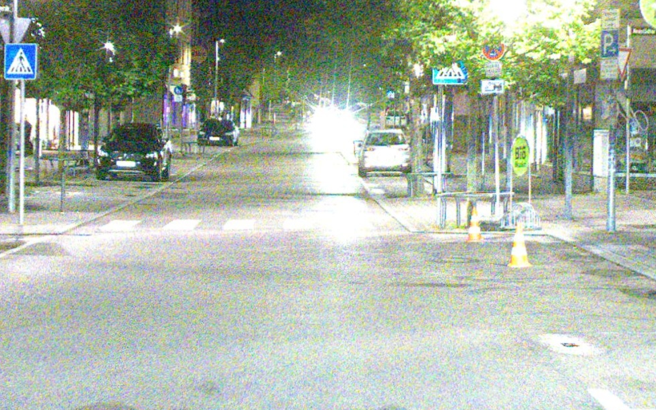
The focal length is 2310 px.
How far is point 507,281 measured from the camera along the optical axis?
24.5 metres

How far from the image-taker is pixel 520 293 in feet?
74.6

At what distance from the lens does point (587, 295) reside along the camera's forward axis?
22.3 meters

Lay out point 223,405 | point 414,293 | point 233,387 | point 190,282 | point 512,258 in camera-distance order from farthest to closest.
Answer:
1. point 512,258
2. point 190,282
3. point 414,293
4. point 233,387
5. point 223,405

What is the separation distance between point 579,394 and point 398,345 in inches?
135

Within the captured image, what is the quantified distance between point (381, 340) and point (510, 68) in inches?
750

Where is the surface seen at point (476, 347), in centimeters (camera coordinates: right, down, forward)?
(110, 104, 1703)

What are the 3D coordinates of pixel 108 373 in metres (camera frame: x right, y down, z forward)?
(-1.45, 1.11, 15.31)

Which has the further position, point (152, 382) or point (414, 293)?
point (414, 293)

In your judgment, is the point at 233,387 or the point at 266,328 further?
the point at 266,328

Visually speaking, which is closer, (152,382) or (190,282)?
(152,382)

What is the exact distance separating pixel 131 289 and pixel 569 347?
7457 mm

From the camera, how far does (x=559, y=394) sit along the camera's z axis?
14.0 metres

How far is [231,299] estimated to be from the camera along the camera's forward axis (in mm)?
22146

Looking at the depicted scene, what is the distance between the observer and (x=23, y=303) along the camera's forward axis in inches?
836

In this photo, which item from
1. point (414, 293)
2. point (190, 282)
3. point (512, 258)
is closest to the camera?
point (414, 293)

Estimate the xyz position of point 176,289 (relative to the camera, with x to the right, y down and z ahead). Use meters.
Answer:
(-1.54, 0.85, 23.50)

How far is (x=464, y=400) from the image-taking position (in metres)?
13.7

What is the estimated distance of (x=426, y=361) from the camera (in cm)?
1609

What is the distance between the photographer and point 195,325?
1898 cm

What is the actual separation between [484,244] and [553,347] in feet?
47.5

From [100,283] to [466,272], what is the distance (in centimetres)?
434

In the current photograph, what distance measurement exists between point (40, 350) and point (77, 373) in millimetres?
1566
